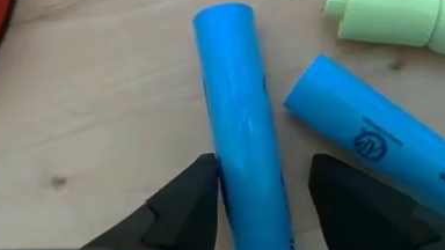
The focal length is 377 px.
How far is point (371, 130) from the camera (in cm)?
9.5
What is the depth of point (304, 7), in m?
0.122
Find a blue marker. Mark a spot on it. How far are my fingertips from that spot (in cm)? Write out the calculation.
Where the fingertips would meet: at (262, 168), depth ≈ 11.0 cm
Blue marker: at (242, 122), depth ≈ 10.1 cm
Ahead = object depth - fingertip depth = 10.1 - 11.0 = -0.9 cm
Right of the fingertips ≈ -0.6 cm
Down from the fingertips ≈ -1.4 cm
Total distance = √(ahead² + right² + down²) = √((-0.9)² + (-0.6)² + (-1.4)²) = 1.8 cm
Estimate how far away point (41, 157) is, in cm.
12.7
